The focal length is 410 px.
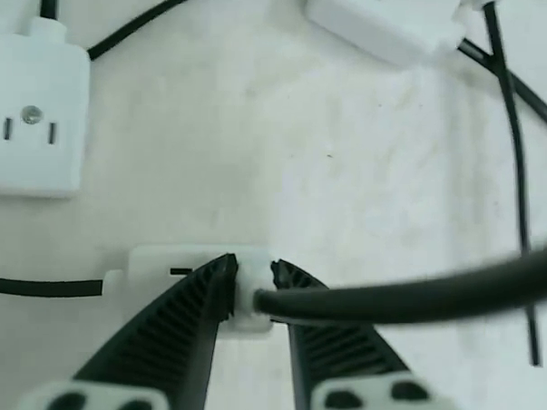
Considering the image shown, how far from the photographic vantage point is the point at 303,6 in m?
0.15

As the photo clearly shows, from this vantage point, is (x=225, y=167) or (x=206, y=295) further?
(x=225, y=167)

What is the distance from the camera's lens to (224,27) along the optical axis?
149mm

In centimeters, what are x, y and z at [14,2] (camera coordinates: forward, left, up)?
(14.2, 9.0, 7.1)

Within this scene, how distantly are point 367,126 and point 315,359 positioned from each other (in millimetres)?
94

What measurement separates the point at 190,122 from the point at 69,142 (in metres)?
0.04

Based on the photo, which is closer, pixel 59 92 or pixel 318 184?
pixel 59 92

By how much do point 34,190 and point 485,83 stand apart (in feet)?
0.53

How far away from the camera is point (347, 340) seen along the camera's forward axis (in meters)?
0.09

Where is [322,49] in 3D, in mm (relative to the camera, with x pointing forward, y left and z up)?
(152, -18, 57)

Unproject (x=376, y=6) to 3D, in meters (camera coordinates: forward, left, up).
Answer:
(0.134, -0.034, 0.065)

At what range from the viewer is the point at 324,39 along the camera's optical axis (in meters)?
0.15

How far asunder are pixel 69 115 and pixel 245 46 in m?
0.06

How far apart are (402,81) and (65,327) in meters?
0.15

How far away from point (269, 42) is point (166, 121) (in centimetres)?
4.7

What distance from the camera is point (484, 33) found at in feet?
0.51

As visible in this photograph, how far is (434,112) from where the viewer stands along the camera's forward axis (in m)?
0.15

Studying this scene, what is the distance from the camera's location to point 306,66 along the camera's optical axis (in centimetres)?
15.1

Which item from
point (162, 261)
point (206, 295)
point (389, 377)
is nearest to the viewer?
point (389, 377)

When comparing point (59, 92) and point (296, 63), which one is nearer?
point (59, 92)

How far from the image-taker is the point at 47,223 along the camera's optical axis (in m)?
0.14

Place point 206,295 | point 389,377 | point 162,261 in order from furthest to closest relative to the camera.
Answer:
point 162,261
point 206,295
point 389,377

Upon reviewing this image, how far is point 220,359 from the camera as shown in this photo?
0.475ft
